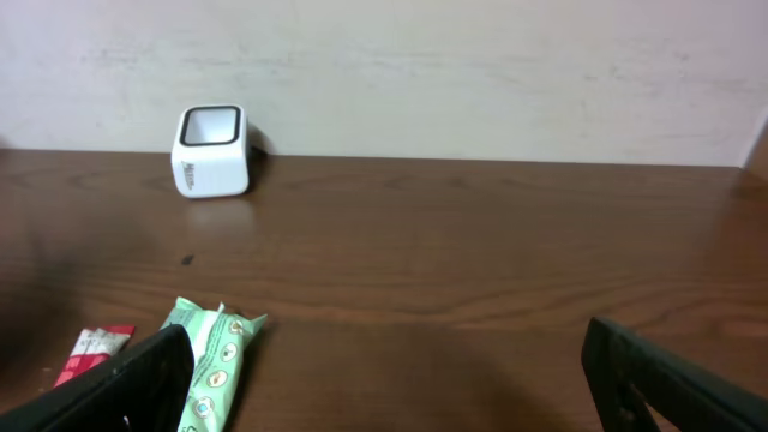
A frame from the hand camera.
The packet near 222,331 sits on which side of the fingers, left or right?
left

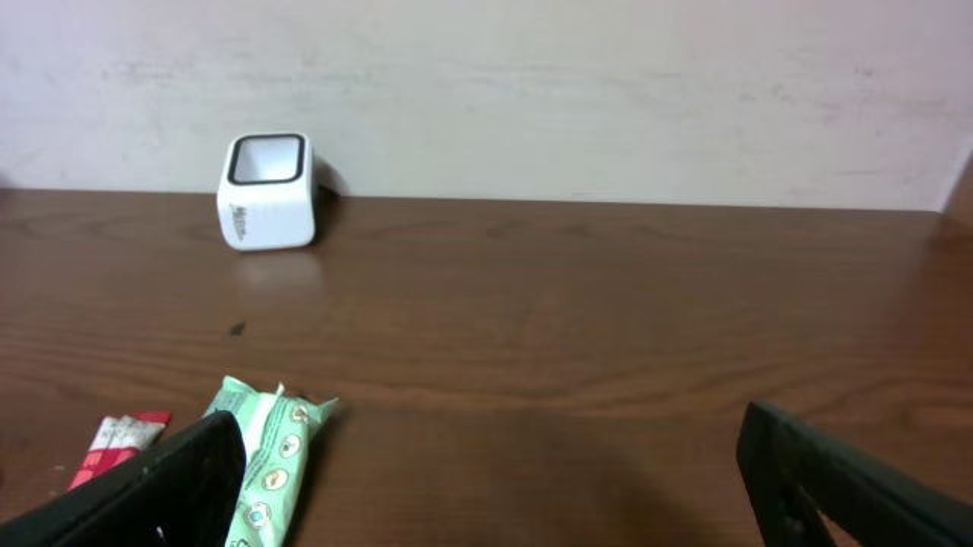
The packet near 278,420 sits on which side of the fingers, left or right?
left

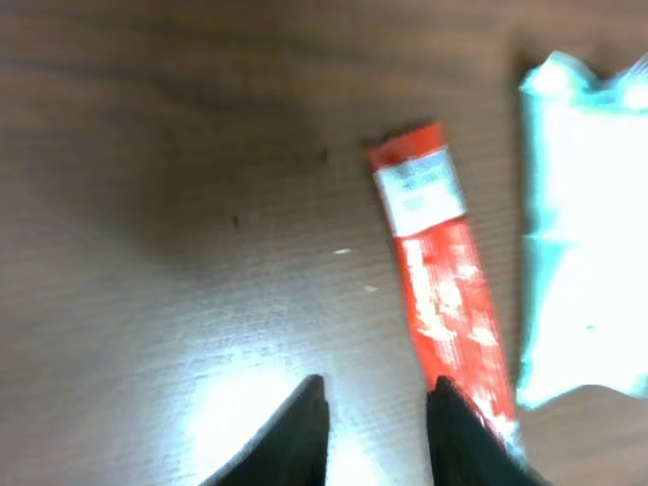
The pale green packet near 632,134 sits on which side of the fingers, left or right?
right

